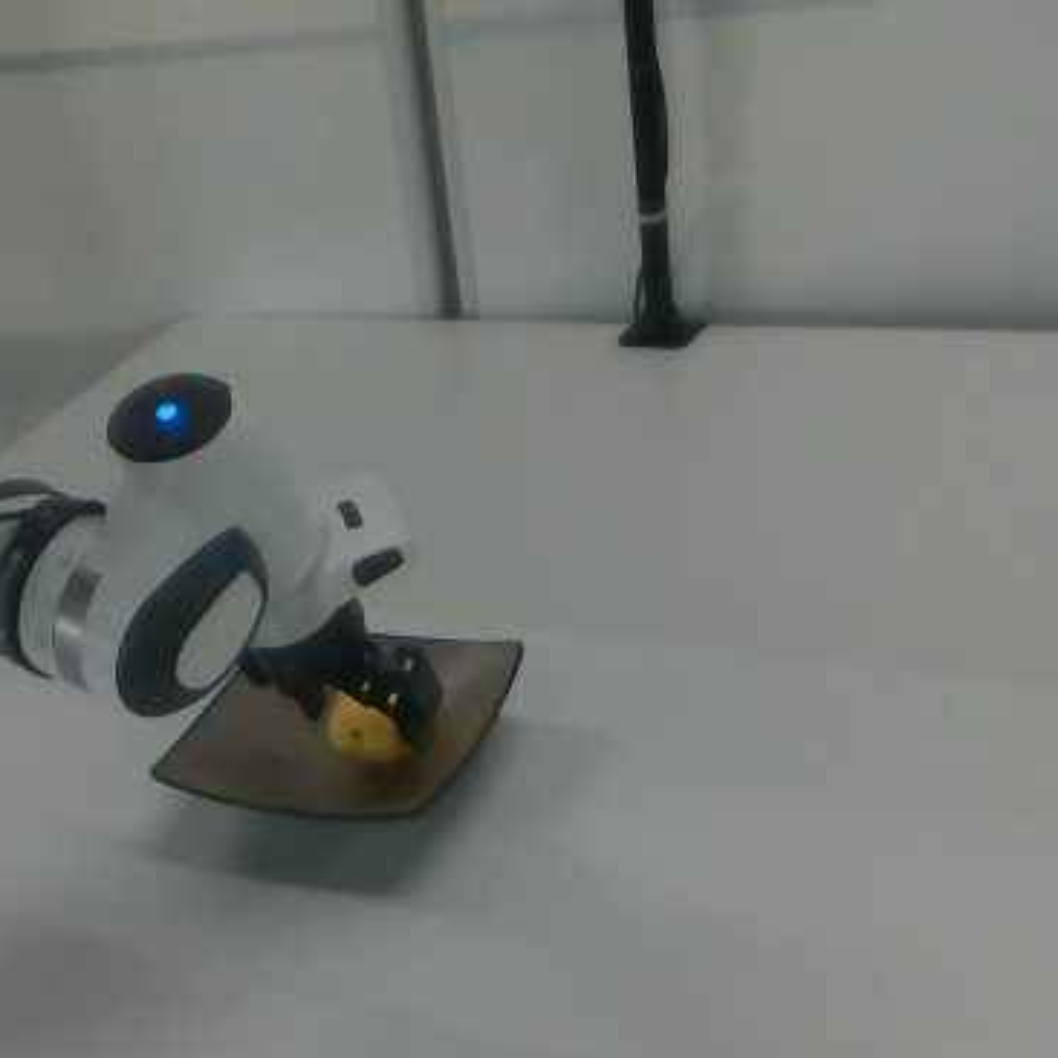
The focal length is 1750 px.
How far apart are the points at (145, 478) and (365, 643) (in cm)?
23.9
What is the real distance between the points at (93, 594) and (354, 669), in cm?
23.8
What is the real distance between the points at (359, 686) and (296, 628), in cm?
11.2
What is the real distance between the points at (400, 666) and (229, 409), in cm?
24.4
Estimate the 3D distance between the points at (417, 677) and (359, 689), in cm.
4.3
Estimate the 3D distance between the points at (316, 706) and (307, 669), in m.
0.143
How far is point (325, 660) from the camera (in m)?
1.079
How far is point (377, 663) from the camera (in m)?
1.106
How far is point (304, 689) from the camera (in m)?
1.201
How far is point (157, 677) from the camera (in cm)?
92.4
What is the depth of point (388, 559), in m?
1.032
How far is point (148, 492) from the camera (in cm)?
91.2
